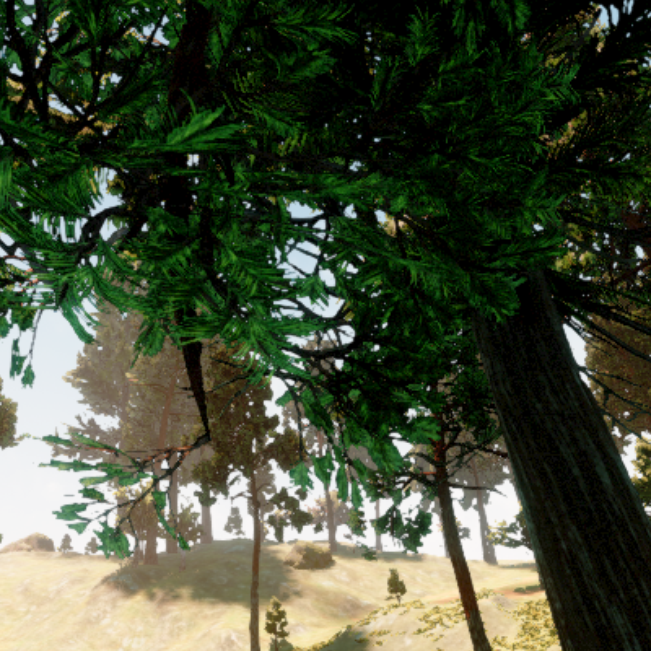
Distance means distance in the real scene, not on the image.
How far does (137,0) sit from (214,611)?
2001 inches

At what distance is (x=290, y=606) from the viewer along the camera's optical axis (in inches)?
1782

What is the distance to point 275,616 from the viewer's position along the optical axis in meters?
34.6

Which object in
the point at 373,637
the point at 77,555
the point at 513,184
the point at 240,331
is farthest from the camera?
the point at 77,555

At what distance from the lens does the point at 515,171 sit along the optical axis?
251cm

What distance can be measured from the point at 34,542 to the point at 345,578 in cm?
5016

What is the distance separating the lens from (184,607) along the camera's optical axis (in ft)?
144

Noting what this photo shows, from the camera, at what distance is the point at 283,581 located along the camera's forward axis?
50.5 meters

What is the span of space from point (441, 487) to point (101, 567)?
5600 centimetres

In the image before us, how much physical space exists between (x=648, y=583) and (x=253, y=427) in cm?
3038

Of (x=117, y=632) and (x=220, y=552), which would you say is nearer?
(x=117, y=632)

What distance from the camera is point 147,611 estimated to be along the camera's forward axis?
4405 centimetres

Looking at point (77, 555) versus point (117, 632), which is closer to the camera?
point (117, 632)

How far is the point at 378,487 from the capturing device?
19.2 m

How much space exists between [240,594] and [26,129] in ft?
177

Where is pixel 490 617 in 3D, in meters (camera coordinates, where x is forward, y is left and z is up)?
(28.63, -9.65, -17.13)

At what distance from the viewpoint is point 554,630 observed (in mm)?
25483

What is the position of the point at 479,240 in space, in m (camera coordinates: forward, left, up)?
(2.61, -0.73, 0.39)

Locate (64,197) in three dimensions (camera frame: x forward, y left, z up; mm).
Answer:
(1134, 555, 262)

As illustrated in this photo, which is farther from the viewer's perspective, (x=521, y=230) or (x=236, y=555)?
(x=236, y=555)

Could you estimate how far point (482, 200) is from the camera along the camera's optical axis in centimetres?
280

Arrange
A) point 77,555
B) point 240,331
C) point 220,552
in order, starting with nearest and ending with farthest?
point 240,331 → point 220,552 → point 77,555

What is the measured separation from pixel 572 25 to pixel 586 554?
31743 mm
